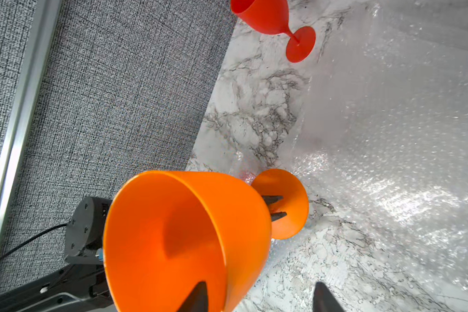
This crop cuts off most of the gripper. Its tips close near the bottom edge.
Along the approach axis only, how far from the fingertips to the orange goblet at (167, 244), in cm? Close to 6.4 cm.
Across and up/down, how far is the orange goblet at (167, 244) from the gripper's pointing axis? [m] Move the gripper 0.069 m left and 0.035 m down.
